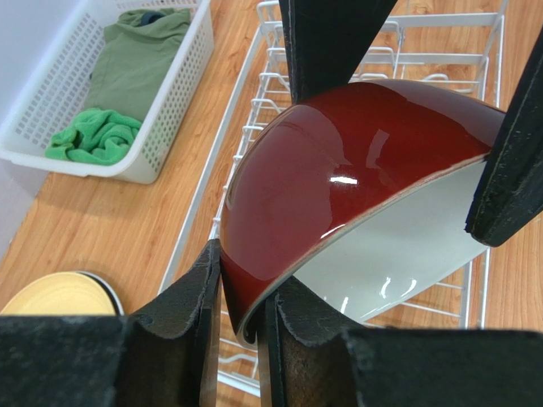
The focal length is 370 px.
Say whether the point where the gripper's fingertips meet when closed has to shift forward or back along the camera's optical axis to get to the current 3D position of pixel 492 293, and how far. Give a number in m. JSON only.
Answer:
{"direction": "forward", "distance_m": 0.225}

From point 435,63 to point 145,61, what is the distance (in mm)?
430

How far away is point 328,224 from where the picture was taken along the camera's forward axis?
8.6 centimetres

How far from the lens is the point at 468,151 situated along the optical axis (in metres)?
0.09

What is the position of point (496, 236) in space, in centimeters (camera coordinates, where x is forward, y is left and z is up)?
(9.1, -5.3, -0.8)

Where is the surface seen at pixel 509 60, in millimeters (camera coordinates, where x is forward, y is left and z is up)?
(480, -295, 178)

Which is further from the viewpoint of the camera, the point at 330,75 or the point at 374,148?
the point at 330,75

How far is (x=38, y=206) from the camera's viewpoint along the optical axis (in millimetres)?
575

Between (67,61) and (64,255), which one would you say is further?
(67,61)

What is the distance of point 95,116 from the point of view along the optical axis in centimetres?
51.4

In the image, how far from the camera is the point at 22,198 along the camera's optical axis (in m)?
0.56

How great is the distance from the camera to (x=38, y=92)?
21.69 inches

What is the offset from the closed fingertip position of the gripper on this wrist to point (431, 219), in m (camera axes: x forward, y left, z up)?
(0.016, -0.082, 0.014)

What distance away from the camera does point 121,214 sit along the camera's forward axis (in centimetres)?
52.6

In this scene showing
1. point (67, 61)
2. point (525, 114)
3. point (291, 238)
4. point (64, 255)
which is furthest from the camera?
point (67, 61)

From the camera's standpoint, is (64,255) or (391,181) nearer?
(391,181)

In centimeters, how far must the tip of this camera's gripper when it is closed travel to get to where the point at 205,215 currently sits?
35.1

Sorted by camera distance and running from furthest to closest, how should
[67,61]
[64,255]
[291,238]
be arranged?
[67,61] > [64,255] > [291,238]

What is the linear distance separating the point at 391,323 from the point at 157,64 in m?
0.49

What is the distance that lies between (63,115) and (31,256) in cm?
23.7

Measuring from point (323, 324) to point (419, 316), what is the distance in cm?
34.8

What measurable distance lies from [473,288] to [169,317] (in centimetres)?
38.0

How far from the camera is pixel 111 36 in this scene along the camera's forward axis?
2.048 ft

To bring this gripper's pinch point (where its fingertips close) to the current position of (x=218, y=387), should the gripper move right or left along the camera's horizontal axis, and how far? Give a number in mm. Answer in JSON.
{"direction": "left", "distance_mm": 46}

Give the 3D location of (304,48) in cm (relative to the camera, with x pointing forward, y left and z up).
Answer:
(12.0, -1.0, 5.0)

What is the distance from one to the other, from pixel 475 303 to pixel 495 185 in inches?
13.43

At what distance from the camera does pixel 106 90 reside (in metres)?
0.58
